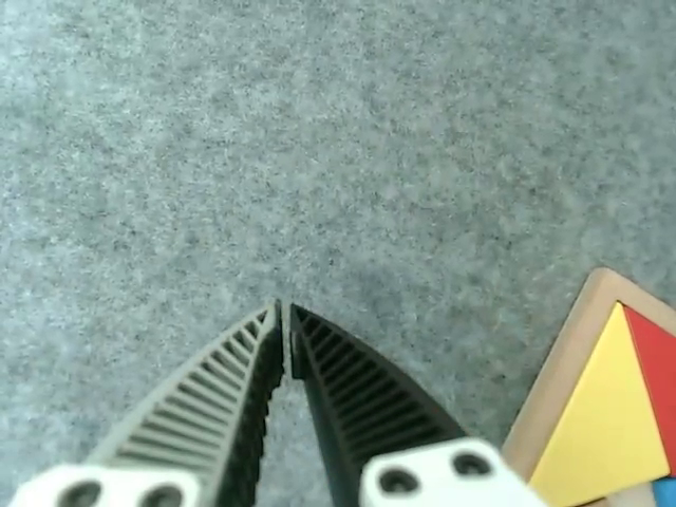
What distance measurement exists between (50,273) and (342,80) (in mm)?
138

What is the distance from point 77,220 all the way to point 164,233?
3.2 centimetres

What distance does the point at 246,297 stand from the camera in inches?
7.23

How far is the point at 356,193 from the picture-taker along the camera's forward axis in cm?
19.4

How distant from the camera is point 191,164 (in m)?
0.188

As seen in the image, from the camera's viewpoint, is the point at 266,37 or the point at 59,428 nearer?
the point at 59,428

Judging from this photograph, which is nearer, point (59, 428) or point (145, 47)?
point (59, 428)

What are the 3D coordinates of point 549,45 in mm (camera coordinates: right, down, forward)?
(97, -95, 216)

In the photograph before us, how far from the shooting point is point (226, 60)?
0.197 meters

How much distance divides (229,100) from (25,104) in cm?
7.8

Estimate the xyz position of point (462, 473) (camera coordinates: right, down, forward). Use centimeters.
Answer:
(2.0, 3.4, 7.5)

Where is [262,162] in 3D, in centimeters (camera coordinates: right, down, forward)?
(-2.9, -3.8, 19.2)

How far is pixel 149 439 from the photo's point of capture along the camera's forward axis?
0.270 ft

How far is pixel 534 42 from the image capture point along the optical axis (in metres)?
0.216

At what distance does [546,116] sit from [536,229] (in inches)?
2.03

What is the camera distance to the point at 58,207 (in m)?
0.181

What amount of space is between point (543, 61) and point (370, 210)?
10.7 centimetres

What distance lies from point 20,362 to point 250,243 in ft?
0.303

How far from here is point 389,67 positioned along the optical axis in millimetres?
205

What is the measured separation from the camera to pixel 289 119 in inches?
7.72

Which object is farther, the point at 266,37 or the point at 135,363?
the point at 266,37
